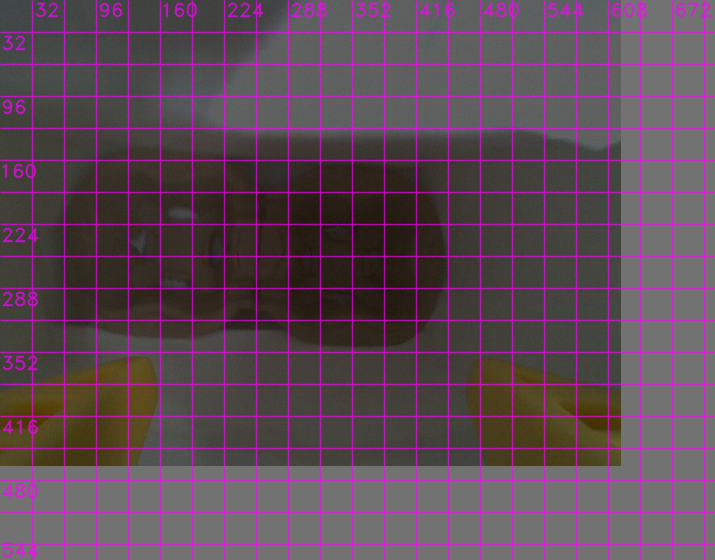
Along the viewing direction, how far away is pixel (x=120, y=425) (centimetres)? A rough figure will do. 8 cm
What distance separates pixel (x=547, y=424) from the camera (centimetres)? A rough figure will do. 6 cm
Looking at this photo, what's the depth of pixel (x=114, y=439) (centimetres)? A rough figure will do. 8 cm
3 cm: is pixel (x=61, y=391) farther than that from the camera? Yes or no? yes
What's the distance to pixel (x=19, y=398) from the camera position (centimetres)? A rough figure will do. 7 cm
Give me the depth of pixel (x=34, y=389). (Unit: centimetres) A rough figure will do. 7 cm
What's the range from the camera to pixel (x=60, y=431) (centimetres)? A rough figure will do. 6 cm
